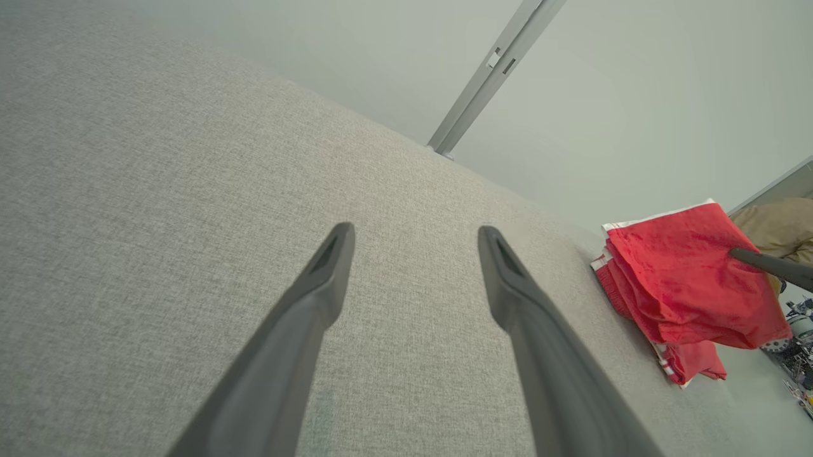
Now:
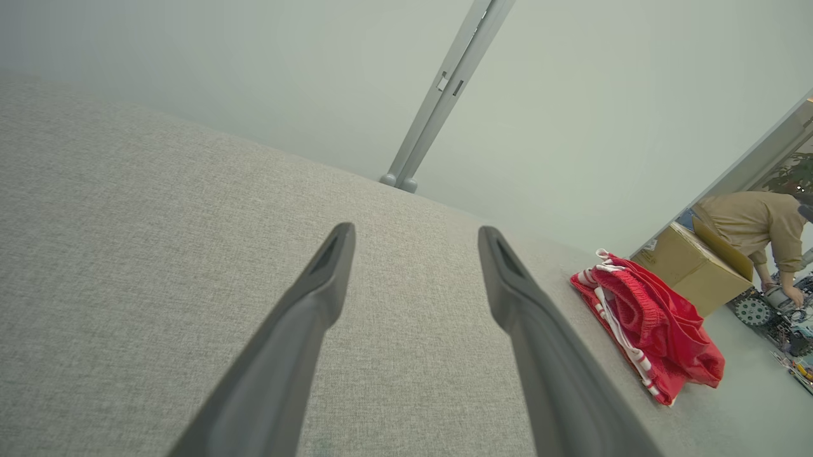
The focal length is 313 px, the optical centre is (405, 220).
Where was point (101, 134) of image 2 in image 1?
[195, 61]
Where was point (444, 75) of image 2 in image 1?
[498, 51]
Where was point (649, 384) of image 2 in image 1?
[665, 364]
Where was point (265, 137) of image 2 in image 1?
[317, 94]
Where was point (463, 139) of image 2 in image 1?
[507, 119]
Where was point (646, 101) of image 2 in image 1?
[698, 102]
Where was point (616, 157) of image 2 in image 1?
[658, 156]
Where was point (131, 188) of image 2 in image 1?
[223, 110]
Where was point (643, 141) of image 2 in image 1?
[689, 143]
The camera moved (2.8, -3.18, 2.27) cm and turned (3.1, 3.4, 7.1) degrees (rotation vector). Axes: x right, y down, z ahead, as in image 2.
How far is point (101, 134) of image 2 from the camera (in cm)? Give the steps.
In image 1: (195, 61)
Lens distortion: too large to triangulate
Estimated depth ≈ 24.0 cm
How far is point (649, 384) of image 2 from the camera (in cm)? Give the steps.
In image 1: (665, 364)
Lens distortion: too large to triangulate
Estimated depth ≈ 31.3 cm
